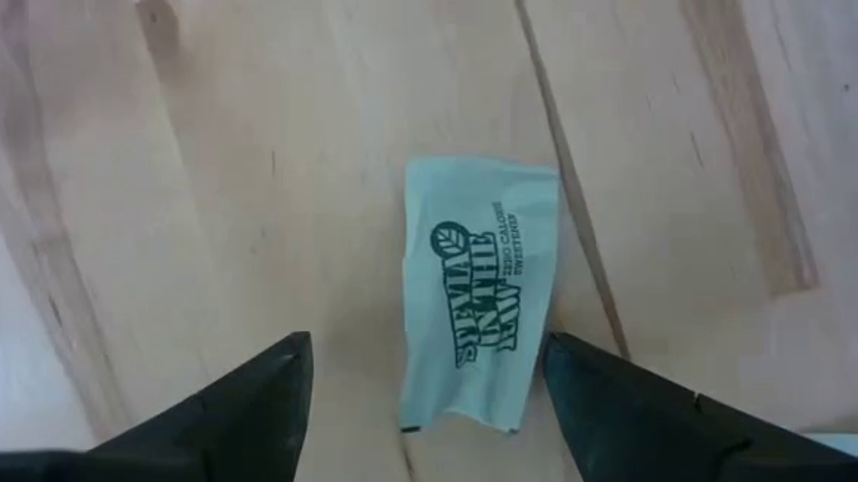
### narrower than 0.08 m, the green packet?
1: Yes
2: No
1

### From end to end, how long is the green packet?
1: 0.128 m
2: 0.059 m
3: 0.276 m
2

